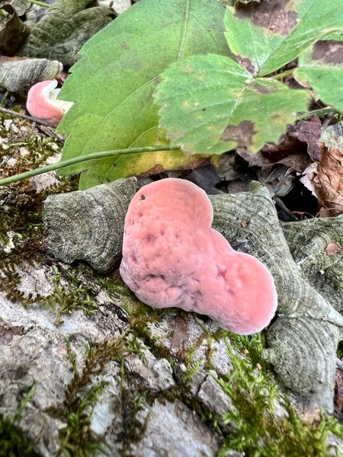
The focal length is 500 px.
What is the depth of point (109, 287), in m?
0.180
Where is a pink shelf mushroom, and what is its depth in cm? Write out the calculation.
Pixel: (192, 260)
Opposite edges: (129, 204), (265, 326)
Apparent span = sqrt((265 - 129)**2 + (326 - 204)**2) = 183 px
Actual span ~ 6.0 cm
Depth = focal length * actual span / apparent span = 500 * 6.0 / 183 = 16.4 cm
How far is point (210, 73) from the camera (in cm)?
16.6
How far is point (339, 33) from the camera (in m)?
0.167
